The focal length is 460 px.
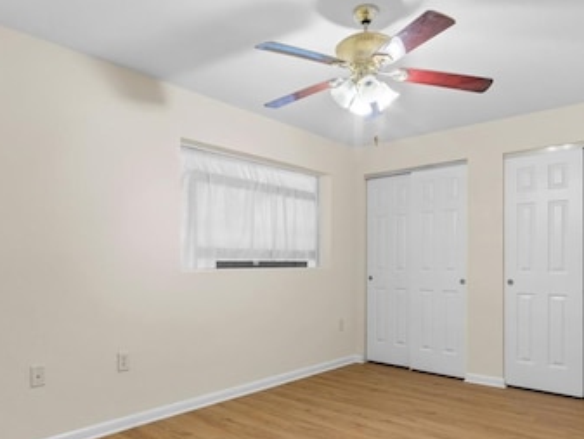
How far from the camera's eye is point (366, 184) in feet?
17.2

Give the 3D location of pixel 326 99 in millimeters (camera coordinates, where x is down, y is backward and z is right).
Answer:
(-920, -3772, 279)

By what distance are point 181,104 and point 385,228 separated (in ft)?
8.24

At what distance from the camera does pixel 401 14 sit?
2.48m

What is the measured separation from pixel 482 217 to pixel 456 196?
0.36m

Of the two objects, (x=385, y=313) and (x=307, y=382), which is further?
(x=385, y=313)

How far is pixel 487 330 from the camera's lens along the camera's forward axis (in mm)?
4093

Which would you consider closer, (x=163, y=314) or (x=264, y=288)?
(x=163, y=314)

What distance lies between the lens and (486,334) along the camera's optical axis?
161 inches

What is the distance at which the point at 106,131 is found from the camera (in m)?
3.15

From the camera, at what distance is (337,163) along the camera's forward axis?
5.03 metres

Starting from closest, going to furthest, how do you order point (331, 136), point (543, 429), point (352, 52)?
1. point (352, 52)
2. point (543, 429)
3. point (331, 136)

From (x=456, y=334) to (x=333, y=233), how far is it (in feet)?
5.26

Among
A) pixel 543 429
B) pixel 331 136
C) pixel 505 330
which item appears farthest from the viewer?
pixel 331 136

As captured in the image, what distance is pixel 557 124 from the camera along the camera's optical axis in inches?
153

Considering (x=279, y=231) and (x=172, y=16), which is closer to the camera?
(x=172, y=16)

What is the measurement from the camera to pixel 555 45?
2796 mm

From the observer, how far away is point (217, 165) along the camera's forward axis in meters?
4.02

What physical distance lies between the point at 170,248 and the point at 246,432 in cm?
141

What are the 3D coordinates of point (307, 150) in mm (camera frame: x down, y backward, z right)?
(-662, -4689, 161)

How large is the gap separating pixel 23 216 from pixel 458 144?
3.63 meters

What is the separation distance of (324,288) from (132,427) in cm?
234

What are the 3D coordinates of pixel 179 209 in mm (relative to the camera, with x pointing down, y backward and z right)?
(-61, -3526, -836)
